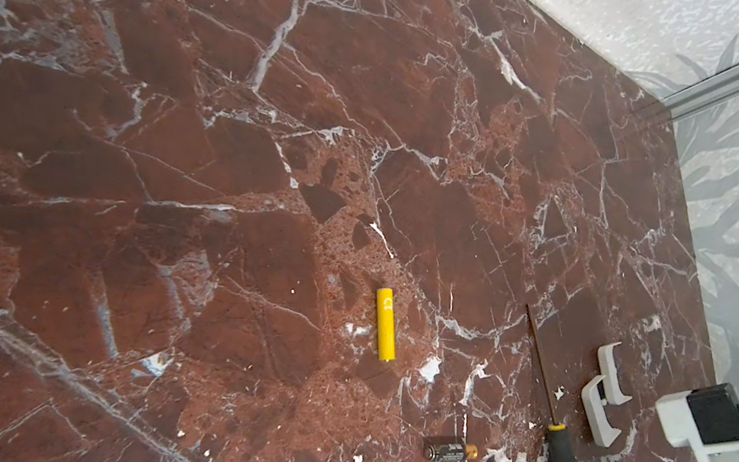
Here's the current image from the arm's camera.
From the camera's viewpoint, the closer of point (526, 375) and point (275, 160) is point (275, 160).
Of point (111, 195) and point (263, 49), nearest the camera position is point (111, 195).
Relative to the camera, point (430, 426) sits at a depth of 0.29 m.
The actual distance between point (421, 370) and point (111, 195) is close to 0.21 m.
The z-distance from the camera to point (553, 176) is 0.46 m.
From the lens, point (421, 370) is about 0.30 m away.
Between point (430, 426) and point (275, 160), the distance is 0.19 m.
